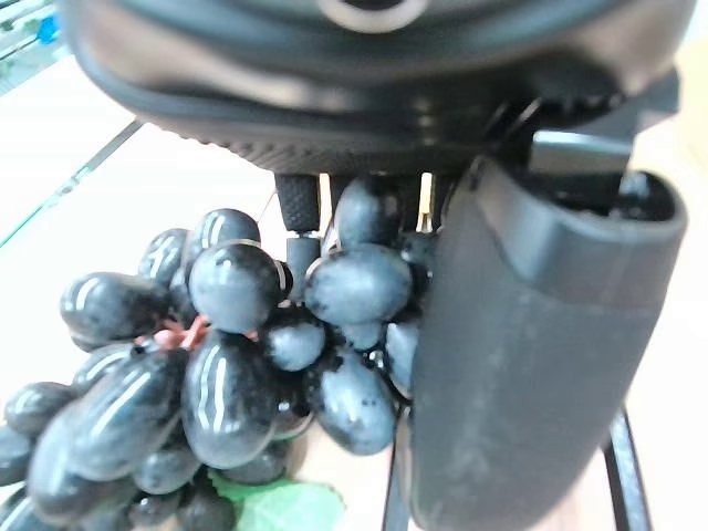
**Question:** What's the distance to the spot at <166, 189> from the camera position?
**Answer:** Approx. 10.7 inches.

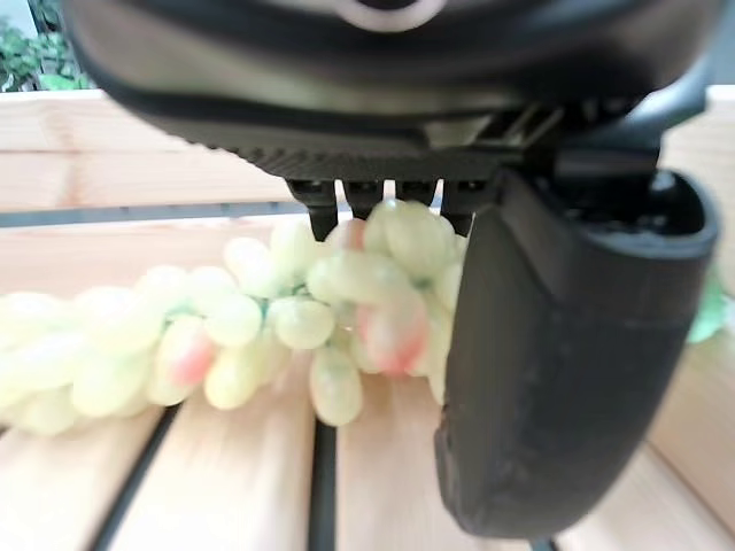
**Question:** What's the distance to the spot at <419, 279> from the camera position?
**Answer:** Approx. 4.8 inches.

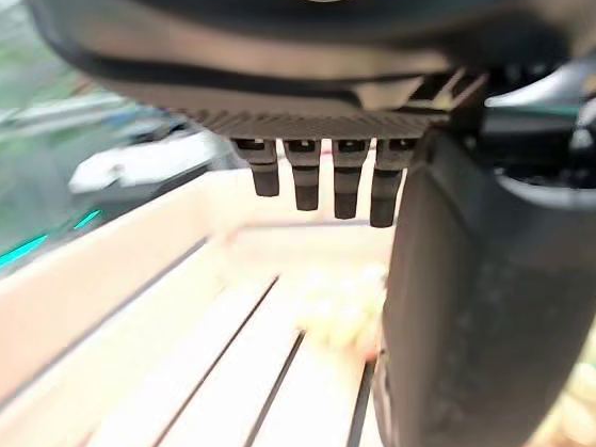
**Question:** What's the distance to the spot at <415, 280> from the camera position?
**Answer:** Approx. 2.5 inches.

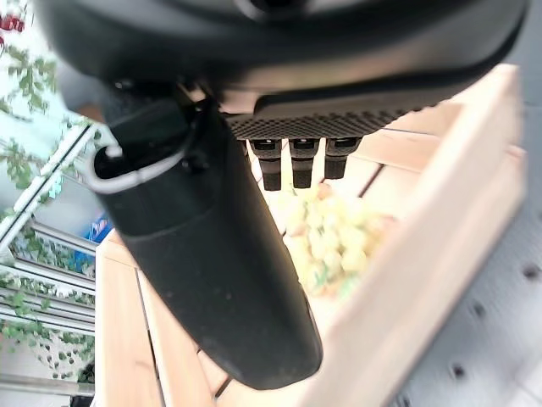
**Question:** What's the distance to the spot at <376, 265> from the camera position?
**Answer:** Approx. 6.3 inches.

